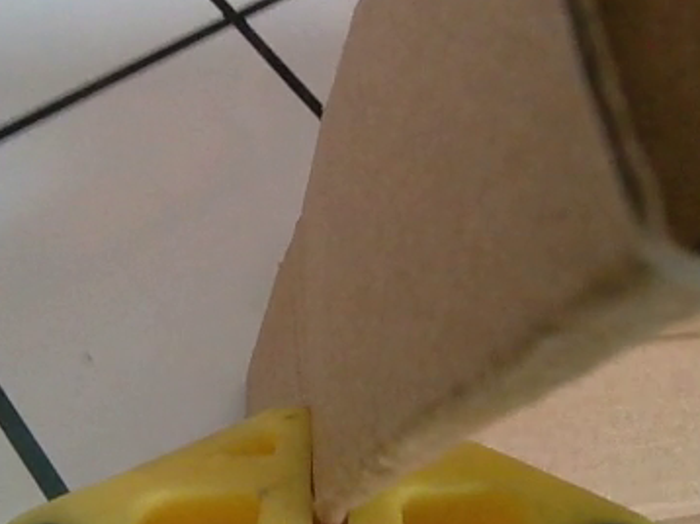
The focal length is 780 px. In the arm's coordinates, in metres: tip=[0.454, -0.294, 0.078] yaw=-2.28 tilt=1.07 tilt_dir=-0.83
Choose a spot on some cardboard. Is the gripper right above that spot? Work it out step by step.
Cardboard: at (568, 104)
Where the gripper would land: (326, 444)
Error right in the picture ≈ 0.000 m
Error up in the picture ≈ 0.004 m
Picture right, in the arm's axes = (cos(yaw), sin(yaw)) = (cos(-2.28), sin(-2.28)) = (-0.651, -0.759)
Picture up, in the arm's axes = (-sin(yaw), cos(yaw)) = (0.759, -0.651)
Move = error right · picture right + error up · picture up = 0.000 · (-0.651, -0.759) + 0.004 · (0.759, -0.651) = (0.003, -0.003) m
Goal = tip + move = (0.454, -0.294) + (0.003, -0.003) = (0.457, -0.297) m
Distance to move = √(0.003² + (-0.003)²) = 0.004 m
Lined up (within 0.02 m)? 0.004 < 0.02, so yes
